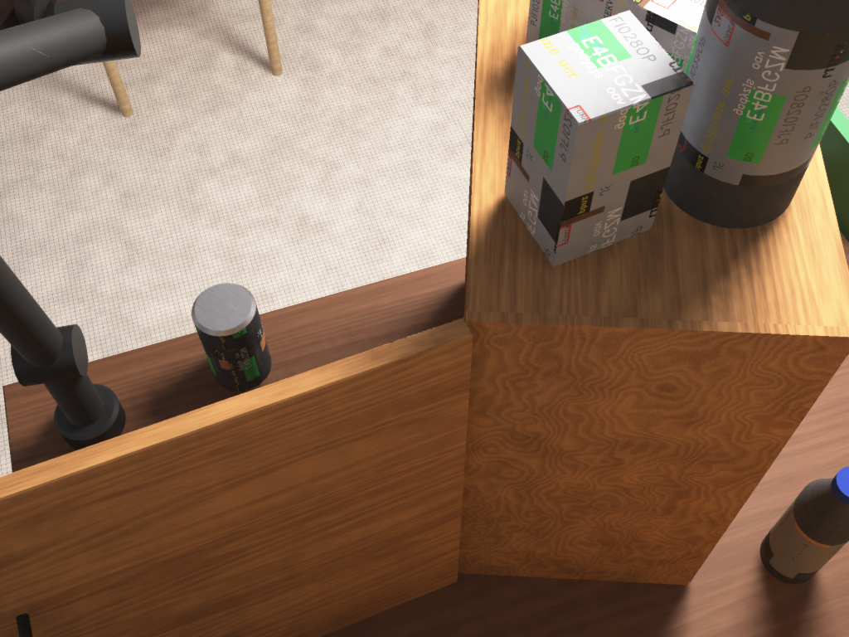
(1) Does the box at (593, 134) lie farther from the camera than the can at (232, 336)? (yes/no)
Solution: no
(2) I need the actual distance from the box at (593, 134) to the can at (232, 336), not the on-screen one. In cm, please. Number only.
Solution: 55.8
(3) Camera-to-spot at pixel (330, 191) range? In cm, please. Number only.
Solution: 219.6
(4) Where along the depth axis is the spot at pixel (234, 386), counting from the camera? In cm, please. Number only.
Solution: 105.3
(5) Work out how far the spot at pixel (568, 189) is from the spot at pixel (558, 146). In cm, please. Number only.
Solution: 2.5
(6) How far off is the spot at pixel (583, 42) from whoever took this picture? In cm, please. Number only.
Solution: 52.4
